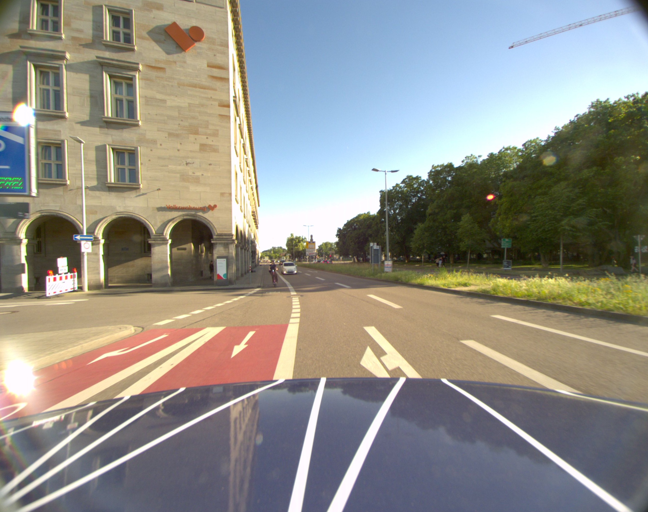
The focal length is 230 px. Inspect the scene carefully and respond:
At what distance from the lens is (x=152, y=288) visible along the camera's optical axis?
1456 cm

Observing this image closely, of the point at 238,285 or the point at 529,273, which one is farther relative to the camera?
the point at 529,273

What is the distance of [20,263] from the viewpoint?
1302 centimetres

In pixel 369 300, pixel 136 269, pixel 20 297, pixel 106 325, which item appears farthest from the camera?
pixel 136 269

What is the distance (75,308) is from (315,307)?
9.68 m

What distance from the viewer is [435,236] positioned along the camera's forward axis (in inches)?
1546

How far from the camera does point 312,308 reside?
8.42 m

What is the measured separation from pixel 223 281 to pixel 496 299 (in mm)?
14340

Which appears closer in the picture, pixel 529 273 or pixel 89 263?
pixel 89 263

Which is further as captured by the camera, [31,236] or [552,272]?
[552,272]

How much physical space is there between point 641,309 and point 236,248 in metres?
20.4

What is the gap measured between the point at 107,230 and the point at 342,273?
18.6 m

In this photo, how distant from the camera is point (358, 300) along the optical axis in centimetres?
960

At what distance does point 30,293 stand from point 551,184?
134ft

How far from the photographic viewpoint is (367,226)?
2584 inches

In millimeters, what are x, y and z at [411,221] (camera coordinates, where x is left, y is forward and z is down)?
(-19012, 51330, -7477)

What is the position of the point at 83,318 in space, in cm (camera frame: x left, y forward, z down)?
(785, 763, 205)

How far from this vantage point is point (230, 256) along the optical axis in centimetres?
1562

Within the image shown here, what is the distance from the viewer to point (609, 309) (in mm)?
5572

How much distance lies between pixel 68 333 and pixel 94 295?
9.38 metres

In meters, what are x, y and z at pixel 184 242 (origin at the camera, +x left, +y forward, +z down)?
(10.74, 18.10, -1.05)

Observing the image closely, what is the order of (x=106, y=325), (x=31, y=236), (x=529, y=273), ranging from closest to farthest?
(x=106, y=325), (x=31, y=236), (x=529, y=273)

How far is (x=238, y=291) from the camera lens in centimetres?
1421
